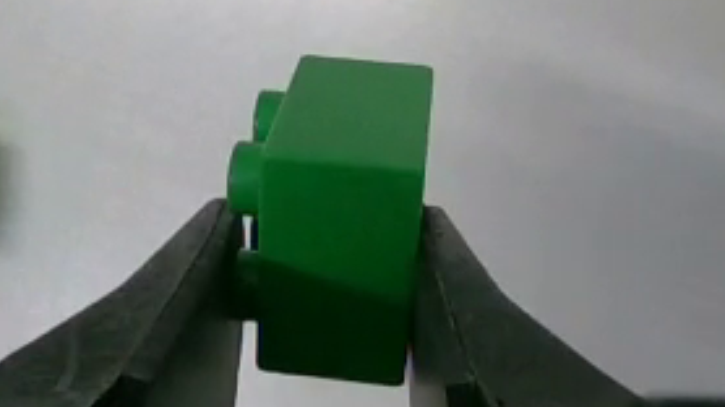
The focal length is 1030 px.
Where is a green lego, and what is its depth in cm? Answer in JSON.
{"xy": [327, 176], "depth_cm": 11.3}
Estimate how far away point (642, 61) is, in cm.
26.8
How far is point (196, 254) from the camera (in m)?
0.12
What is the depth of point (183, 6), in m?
0.29
